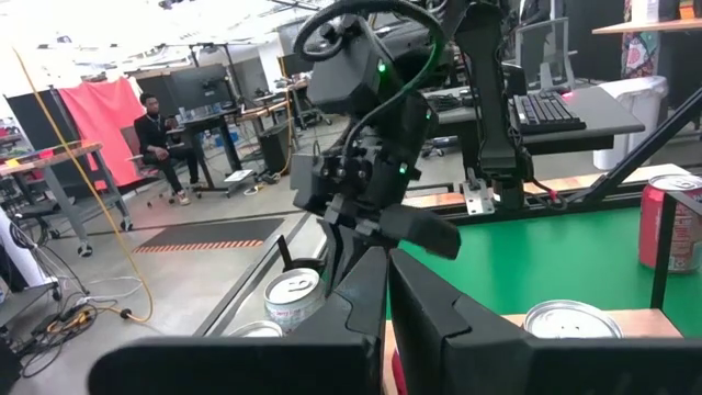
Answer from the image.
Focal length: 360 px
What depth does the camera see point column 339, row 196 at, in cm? 31.7cm.
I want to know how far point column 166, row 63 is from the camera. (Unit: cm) 508.7cm.
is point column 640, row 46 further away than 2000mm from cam Yes.
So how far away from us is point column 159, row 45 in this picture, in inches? 197.2in.
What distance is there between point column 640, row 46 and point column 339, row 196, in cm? 406.6cm.
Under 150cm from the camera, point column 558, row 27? No.
